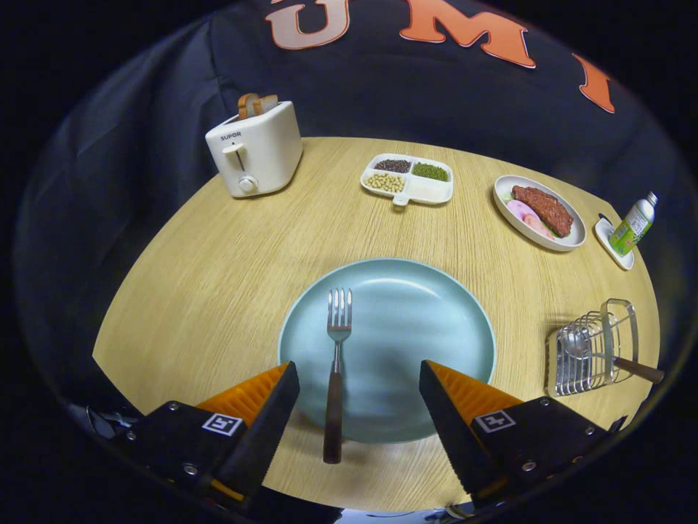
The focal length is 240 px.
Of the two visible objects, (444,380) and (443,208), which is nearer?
(444,380)

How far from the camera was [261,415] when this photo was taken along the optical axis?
0.256ft

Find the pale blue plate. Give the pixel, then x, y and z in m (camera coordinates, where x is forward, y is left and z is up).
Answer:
[424,327], at (0.217, -0.074, -0.074)

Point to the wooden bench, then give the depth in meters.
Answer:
(214,276), 0.285 meters

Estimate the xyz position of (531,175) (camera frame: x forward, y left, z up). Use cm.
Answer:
(43.3, -45.6, 26.2)

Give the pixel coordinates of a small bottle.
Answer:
(633, 224)

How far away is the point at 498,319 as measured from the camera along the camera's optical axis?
8.66 inches

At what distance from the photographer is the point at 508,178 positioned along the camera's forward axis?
360 mm

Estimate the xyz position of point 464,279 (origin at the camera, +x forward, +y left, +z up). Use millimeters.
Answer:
(261, -137, -22)

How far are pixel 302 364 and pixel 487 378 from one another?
16.8 cm

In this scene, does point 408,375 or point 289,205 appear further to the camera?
point 289,205

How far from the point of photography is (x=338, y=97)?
1.836 feet

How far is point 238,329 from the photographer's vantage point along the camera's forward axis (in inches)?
9.23

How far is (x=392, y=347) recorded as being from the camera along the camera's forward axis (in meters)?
0.21

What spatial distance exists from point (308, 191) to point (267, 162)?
95 mm

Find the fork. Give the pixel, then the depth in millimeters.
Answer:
[337, 364], 195 millimeters

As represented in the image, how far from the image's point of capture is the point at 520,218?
0.30 m

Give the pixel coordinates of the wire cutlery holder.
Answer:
(596, 347)

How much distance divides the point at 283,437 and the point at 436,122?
0.80 metres

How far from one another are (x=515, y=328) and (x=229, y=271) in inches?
14.27

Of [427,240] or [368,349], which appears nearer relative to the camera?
[368,349]

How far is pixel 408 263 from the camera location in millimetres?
246

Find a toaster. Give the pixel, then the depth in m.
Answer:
[254, 150], 0.316 m
